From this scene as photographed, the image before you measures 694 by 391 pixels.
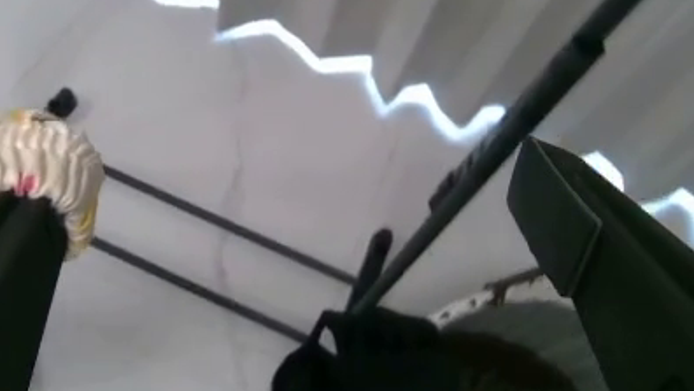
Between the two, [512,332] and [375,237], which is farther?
[375,237]

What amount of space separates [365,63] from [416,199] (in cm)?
35.8

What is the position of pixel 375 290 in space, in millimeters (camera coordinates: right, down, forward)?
(40, 140, 869)

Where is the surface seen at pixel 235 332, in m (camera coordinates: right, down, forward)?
(-0.204, 0.248, 1.023)

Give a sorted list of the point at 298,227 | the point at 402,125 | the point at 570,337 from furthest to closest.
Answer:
the point at 402,125, the point at 298,227, the point at 570,337

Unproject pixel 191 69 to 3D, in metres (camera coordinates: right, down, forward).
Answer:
(-0.360, -0.294, 1.267)

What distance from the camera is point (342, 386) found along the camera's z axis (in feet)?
1.810

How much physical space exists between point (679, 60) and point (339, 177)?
68.2 centimetres

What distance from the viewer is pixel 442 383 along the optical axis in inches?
23.18

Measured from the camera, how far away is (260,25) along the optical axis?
135.4 cm

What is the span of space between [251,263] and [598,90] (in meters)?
0.805

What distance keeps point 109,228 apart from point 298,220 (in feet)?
1.238

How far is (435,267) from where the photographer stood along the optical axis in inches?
47.62

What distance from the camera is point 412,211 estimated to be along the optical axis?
1.249m

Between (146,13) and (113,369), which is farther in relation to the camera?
(146,13)

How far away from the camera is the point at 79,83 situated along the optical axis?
116.9 centimetres

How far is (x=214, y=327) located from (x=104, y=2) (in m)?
0.833

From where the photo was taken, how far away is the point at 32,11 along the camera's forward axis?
1.216 m

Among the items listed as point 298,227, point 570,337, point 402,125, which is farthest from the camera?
point 402,125

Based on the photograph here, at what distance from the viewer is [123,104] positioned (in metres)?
1.176

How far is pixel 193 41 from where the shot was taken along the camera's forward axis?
4.279ft

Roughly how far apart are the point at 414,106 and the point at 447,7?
27.6cm

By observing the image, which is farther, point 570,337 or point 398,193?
point 398,193
